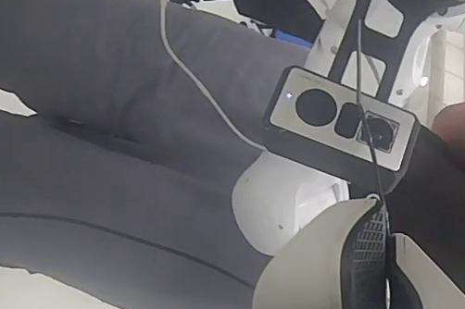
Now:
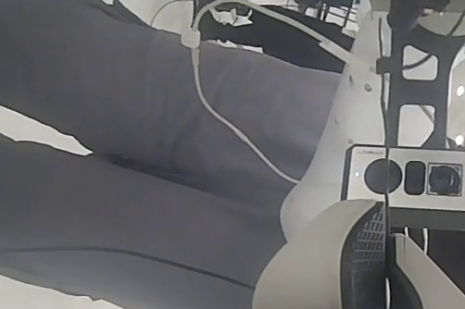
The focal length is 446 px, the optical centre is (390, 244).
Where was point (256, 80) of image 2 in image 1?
[219, 46]
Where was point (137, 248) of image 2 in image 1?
[83, 217]
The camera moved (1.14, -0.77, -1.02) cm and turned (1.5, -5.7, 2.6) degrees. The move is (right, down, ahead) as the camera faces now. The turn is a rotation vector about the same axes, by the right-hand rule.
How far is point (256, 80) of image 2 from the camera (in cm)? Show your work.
Match in image 1: (219, 46)
Lens distortion: small
Corrected for the turn = (219, 46) rotated by (-1.5, 5.7, -2.6) degrees = (262, 73)
Shift in y = 73 - 80 = -7 px, too small to triangulate
Depth by eye ≈ 59.7 cm
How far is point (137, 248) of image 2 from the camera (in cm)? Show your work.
Match in image 1: (83, 217)
Lens distortion: too large to triangulate
Depth by eye ≈ 57.5 cm
